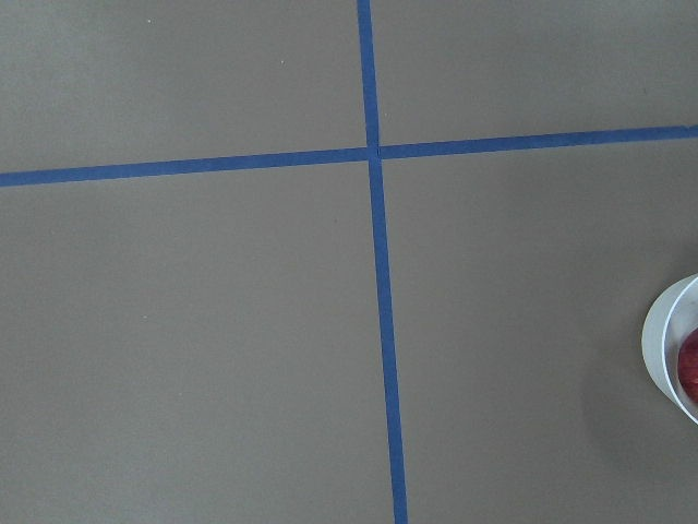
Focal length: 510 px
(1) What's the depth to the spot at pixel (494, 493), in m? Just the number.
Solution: 0.373
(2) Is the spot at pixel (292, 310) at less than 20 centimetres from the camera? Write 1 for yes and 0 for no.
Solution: 0
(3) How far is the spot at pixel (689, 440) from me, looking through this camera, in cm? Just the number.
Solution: 37.3
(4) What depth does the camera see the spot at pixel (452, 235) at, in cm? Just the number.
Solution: 37.6
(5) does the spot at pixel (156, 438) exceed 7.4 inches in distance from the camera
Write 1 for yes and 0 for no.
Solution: 1
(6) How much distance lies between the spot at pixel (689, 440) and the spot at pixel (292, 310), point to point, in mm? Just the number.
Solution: 310
